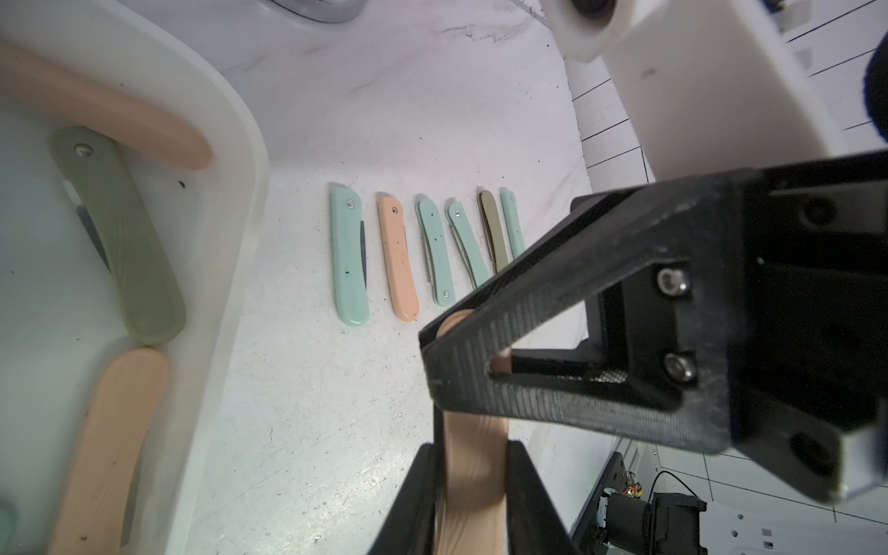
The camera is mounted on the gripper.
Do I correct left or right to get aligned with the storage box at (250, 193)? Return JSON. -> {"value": "left"}
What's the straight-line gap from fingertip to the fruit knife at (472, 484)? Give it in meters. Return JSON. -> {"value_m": 0.012}
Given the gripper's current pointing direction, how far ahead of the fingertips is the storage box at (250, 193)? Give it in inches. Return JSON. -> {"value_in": 3.2}
